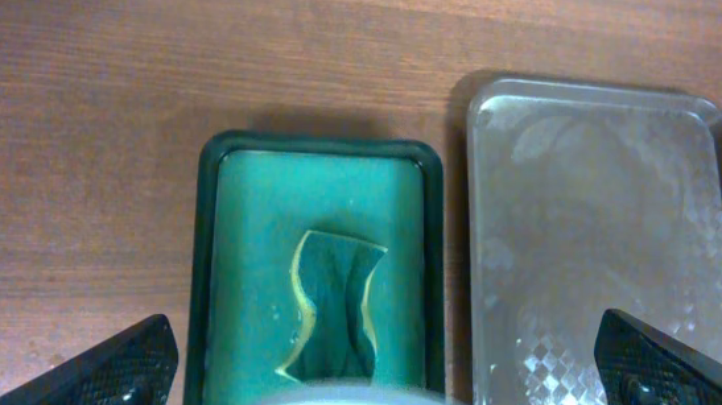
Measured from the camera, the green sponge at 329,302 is 32.8 cm away.
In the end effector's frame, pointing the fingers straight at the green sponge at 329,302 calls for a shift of 4.6 cm left and 15.3 cm down.
